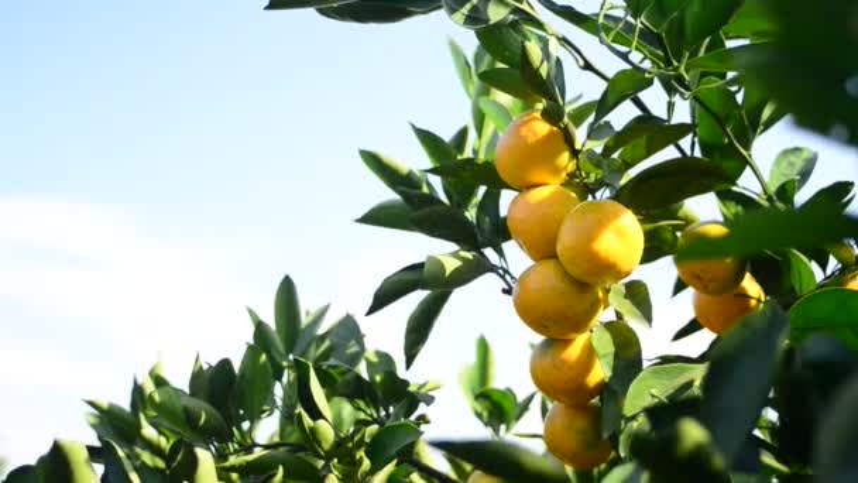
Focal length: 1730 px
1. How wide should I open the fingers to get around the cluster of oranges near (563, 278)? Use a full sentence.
From the image, the width of the cluster of oranges near (563, 278) is estimated at 0.3 feet.
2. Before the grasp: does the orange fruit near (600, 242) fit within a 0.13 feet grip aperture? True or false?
False
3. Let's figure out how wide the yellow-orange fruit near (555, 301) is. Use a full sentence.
The true width of the yellow-orange fruit near (555, 301) is 0.2 feet.
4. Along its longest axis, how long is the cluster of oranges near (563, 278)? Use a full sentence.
The true length of the cluster of oranges near (563, 278), not its pixel size, is 0.9 feet.
